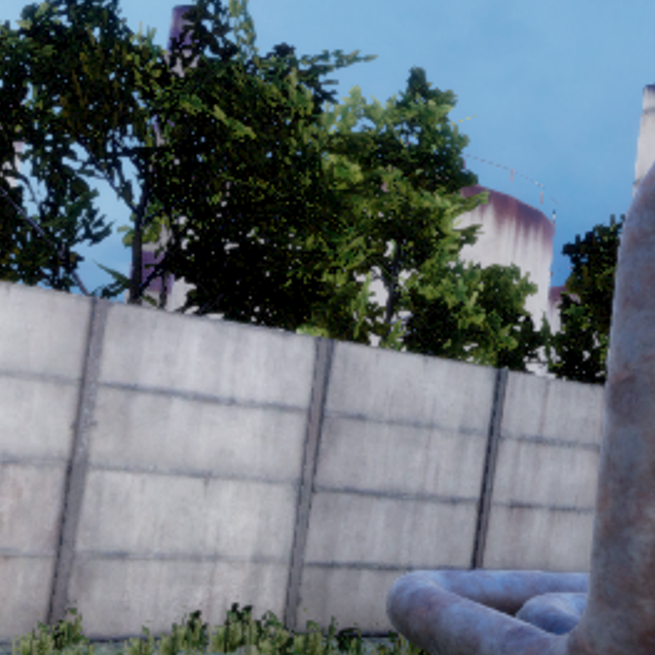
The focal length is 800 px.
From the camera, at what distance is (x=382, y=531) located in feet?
34.4

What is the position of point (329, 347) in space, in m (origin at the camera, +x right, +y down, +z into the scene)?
(-0.01, 0.27, 10.11)

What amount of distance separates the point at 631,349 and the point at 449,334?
449 inches

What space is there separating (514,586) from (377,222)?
978cm

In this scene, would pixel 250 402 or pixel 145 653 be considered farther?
pixel 250 402

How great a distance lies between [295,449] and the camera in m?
9.89

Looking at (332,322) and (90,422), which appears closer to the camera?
(90,422)

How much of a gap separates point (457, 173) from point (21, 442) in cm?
1255

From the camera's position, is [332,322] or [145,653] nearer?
[145,653]

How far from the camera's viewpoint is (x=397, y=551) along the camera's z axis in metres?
10.6

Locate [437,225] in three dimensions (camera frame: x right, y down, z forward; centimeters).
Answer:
(222, -211, 1698)

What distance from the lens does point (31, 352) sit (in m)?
8.20

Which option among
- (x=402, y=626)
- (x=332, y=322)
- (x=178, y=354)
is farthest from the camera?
(x=332, y=322)

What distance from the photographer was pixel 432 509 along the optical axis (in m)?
10.9

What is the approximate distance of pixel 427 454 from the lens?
1086cm

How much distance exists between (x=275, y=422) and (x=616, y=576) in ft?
15.7

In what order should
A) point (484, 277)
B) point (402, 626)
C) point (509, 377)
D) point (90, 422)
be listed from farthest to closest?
point (484, 277) > point (509, 377) > point (90, 422) > point (402, 626)

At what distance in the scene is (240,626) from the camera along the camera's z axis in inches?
353

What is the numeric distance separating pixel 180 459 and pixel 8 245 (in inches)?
224

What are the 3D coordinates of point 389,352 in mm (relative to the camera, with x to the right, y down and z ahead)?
(769, 342, 10503)

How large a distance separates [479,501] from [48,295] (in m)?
6.55

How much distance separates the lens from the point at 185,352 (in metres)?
9.14

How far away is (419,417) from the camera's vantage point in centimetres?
1078
